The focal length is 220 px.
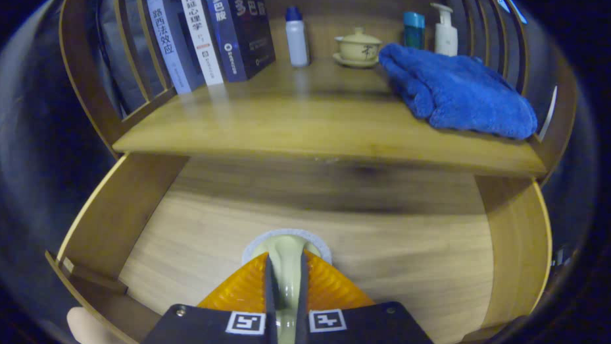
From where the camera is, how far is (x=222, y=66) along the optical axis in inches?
11.52

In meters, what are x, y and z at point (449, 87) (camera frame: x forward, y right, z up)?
(0.143, 0.128, 0.084)

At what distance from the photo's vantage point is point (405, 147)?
15.6 centimetres

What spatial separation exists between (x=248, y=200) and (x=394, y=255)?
18.2 cm

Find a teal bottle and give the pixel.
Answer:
(414, 29)

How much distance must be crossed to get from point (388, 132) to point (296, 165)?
5.86 inches

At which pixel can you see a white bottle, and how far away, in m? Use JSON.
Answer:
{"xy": [296, 38], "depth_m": 0.289}

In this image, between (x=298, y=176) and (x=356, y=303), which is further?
(x=298, y=176)

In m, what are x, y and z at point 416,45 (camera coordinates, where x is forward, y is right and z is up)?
(0.270, 0.197, 0.246)

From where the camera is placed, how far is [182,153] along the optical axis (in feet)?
0.593

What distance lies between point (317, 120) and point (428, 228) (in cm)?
18.1

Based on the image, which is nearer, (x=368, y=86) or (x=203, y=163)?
(x=368, y=86)

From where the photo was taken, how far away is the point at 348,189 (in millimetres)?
258

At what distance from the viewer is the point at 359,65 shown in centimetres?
30.8

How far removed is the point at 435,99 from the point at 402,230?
0.155 m

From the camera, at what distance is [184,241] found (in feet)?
0.701

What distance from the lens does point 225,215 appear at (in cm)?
24.1

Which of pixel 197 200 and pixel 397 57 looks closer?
pixel 397 57

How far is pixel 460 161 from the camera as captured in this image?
143 millimetres

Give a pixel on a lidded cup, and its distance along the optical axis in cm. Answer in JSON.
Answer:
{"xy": [358, 47], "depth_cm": 28.1}
